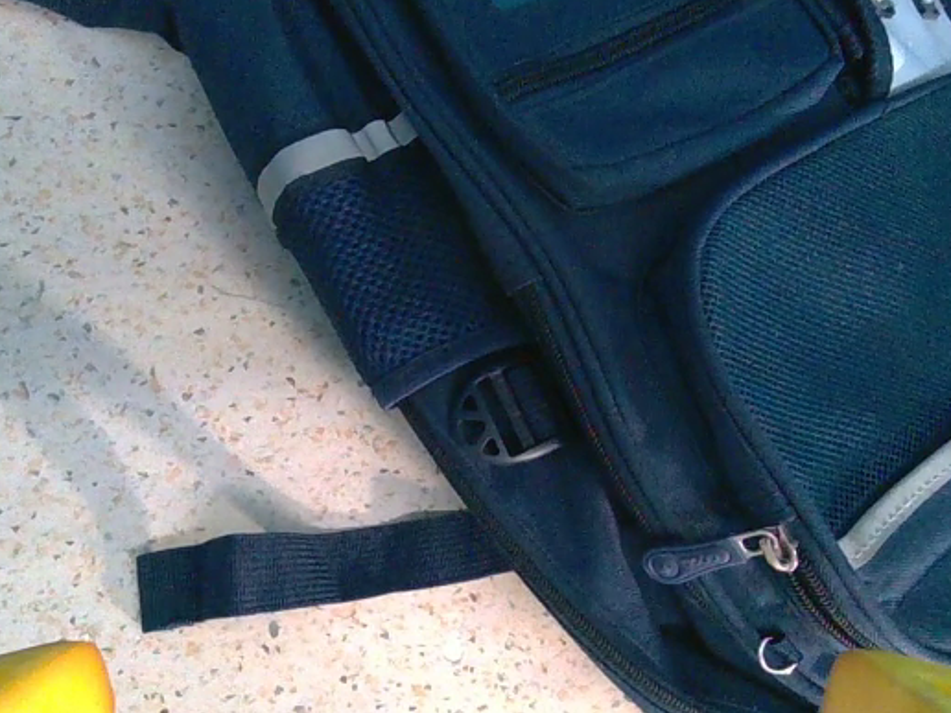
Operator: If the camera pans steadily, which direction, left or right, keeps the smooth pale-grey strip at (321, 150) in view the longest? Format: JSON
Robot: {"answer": "left"}
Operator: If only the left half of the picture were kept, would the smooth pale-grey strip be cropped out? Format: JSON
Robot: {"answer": "no"}
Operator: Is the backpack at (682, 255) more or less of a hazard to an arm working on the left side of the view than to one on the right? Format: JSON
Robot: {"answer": "less"}
